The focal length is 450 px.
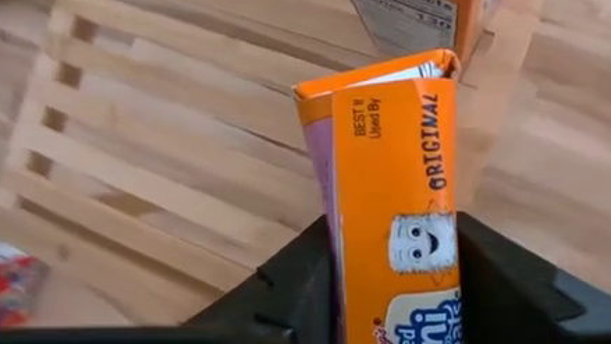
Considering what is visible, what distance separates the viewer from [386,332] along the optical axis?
0.268ft

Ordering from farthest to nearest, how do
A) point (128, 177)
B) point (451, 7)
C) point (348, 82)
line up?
point (128, 177), point (451, 7), point (348, 82)

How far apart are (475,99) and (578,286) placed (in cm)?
14.9

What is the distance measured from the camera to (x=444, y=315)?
0.080 metres

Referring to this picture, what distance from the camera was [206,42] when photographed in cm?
24.2

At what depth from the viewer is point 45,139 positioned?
0.896 ft

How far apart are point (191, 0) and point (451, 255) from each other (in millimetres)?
214

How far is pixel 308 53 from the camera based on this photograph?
0.225m

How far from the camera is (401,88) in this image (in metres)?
0.080

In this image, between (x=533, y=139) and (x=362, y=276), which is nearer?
(x=362, y=276)

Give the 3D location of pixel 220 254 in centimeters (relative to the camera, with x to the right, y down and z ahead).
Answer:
(-4.3, 4.2, 24.2)

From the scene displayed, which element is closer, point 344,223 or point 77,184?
point 344,223

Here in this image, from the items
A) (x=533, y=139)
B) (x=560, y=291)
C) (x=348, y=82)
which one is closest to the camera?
(x=560, y=291)

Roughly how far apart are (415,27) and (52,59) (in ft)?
0.733

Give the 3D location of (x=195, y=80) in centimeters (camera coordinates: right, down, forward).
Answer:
(-5.7, -4.9, 24.5)

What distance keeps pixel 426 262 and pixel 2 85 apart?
54.8cm

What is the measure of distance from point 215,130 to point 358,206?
171mm

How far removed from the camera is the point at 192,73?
0.245 meters

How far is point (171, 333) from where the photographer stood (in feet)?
0.122

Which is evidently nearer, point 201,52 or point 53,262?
point 201,52

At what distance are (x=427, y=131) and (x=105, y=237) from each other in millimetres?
230

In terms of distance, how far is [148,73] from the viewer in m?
0.253

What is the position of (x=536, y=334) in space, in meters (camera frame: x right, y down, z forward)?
(0.032, 0.023, 0.060)
